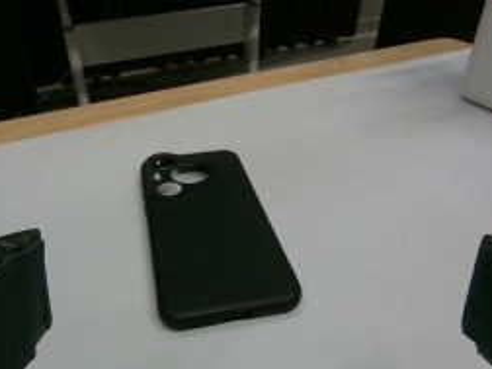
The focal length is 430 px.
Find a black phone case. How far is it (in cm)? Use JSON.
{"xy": [223, 274], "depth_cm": 23.6}
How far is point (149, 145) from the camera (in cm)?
36.7
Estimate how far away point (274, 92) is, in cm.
45.4
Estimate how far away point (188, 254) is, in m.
0.248
